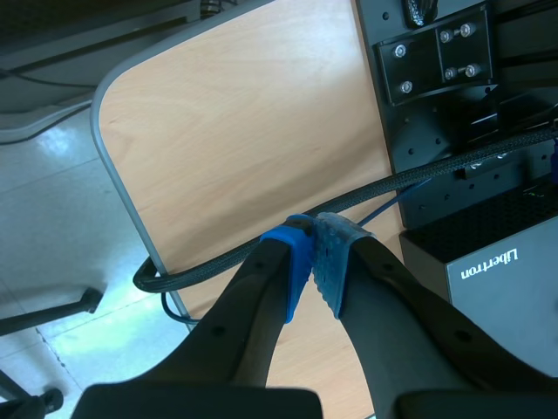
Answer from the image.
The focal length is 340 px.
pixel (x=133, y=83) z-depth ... 265mm
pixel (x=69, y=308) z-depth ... 1011mm
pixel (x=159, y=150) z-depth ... 284mm
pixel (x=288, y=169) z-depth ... 314mm
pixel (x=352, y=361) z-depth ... 404mm
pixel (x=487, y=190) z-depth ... 361mm
